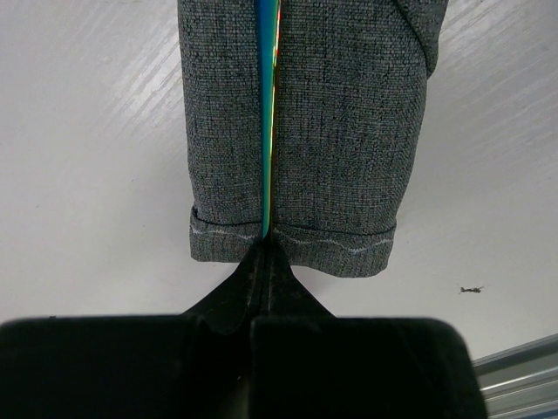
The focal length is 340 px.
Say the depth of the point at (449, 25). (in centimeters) ~11.9 centimeters
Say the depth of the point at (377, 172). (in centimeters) ~12.5 centimeters
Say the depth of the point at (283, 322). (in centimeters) ~3.4 centimeters
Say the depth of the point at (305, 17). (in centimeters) ~10.3 centimeters
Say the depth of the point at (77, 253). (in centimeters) ~19.8 centimeters
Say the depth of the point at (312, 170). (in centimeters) ~12.9 centimeters
